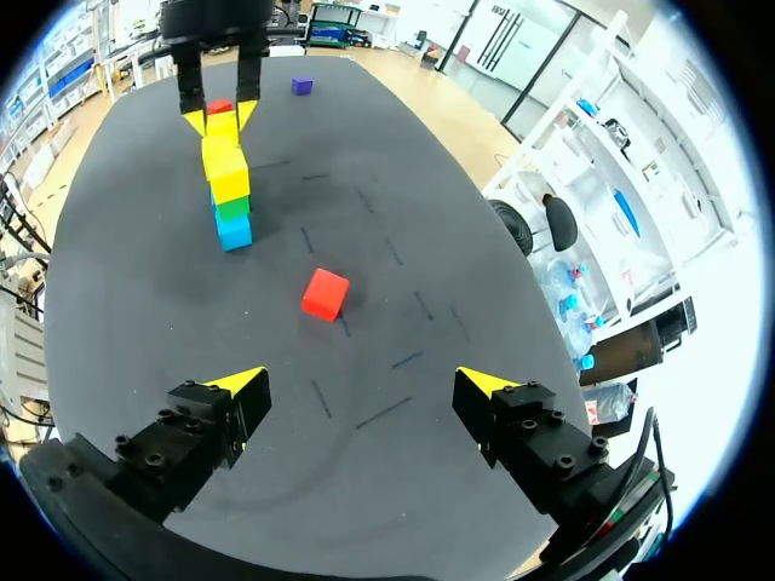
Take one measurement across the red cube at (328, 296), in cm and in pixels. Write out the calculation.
True span ≈ 2.9 cm
Endpoints: (308, 288), (341, 302)
Span in pixels = √((341 − 308)² + (302 − 288)²) = 36 px
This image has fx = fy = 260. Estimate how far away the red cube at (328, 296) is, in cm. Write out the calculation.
Distance from the camera = focal length × true span / span in pixels = 260 × 2.9 / 36 = 20.9 cm
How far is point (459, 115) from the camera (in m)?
2.106
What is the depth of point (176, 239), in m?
0.208
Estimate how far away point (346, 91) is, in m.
0.417
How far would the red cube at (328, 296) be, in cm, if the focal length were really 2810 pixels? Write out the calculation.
Distance from the camera = focal length × true span / span in pixels = 2810 × 2.9 / 36 = 226.4 cm
